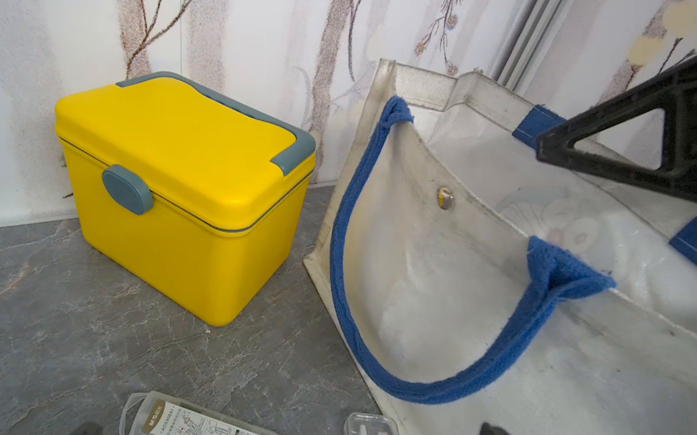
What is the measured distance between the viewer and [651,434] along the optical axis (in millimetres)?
187

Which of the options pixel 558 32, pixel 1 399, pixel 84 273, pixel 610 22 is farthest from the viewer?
pixel 558 32

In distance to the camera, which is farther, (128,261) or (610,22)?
(610,22)

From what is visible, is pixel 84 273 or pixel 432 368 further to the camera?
pixel 84 273

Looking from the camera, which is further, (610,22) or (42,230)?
(610,22)

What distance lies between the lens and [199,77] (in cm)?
44.0

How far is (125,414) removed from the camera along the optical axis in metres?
0.26

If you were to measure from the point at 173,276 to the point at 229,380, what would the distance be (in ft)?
0.34

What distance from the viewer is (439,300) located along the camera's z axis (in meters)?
0.25

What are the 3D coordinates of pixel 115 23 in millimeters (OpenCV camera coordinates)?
(-245, -190, 360)

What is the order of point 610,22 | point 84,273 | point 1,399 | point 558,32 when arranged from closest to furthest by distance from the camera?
point 1,399
point 84,273
point 610,22
point 558,32

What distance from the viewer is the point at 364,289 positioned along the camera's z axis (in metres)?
0.31

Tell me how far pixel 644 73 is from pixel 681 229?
419 millimetres

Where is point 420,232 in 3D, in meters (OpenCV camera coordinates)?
(0.043, 0.009, 0.245)

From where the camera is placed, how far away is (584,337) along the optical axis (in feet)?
0.64

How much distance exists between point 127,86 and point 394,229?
0.29 meters

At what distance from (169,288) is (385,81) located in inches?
10.44

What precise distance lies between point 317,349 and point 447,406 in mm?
133

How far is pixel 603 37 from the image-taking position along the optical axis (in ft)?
2.11

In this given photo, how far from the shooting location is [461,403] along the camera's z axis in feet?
0.87

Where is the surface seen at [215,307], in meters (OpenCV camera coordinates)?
(-0.124, 0.079, 0.326)

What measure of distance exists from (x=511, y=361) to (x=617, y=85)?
0.59 meters

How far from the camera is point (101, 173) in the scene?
294mm
